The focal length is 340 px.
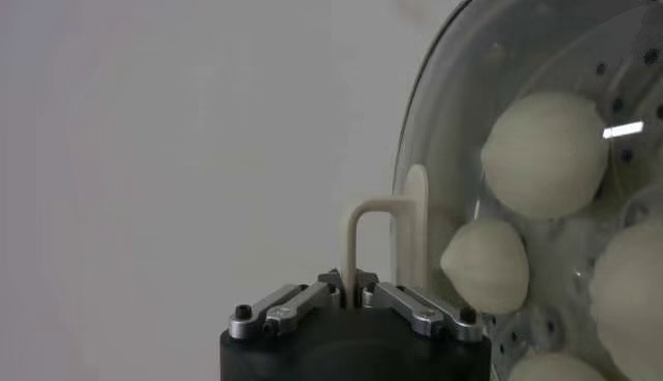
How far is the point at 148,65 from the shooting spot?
19.19 inches

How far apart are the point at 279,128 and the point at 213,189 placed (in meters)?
0.128

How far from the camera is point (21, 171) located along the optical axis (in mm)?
482

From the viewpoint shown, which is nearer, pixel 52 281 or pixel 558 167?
pixel 558 167

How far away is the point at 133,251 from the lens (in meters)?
0.482

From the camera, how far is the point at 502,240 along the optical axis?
0.881 feet

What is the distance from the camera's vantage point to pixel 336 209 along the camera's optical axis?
1.618 ft

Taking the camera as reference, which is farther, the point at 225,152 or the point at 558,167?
the point at 225,152

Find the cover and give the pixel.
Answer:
[497, 124]

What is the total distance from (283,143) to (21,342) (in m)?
0.461

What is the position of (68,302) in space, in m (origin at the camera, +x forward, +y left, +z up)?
(0.477, 0.374, -0.157)

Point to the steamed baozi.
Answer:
(544,156)

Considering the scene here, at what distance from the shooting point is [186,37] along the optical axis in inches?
18.87

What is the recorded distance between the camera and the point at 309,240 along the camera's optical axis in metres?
0.492

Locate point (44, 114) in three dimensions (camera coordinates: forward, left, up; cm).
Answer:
(48.4, 41.5, 11.1)

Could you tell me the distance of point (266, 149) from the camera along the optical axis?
19.14 inches

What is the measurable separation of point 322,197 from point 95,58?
38.4 cm

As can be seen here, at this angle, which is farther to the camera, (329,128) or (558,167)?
(329,128)

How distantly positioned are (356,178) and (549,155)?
1.047 ft
